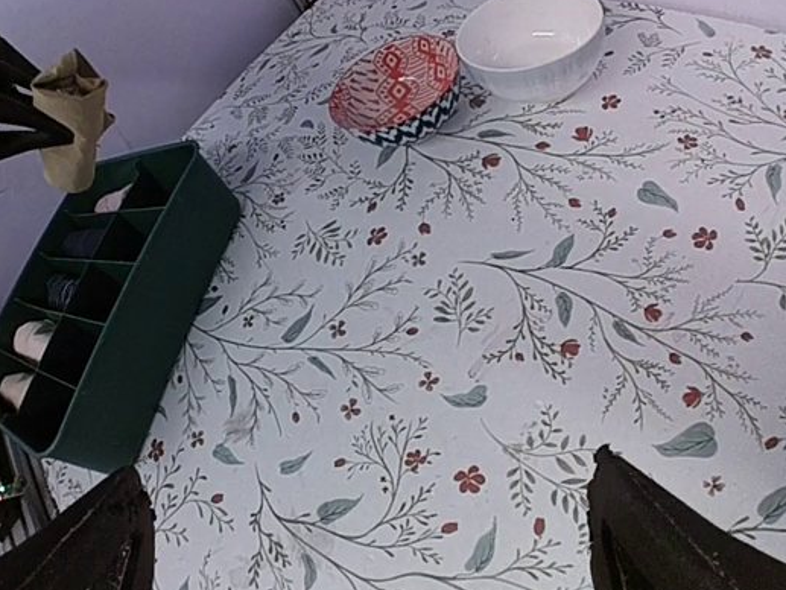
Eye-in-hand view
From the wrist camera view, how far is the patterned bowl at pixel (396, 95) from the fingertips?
41.3 cm
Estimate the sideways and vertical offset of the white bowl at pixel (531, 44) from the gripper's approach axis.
right: 14.4 cm; up: 5.8 cm
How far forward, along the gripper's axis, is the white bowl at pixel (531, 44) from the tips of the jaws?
37.4 cm
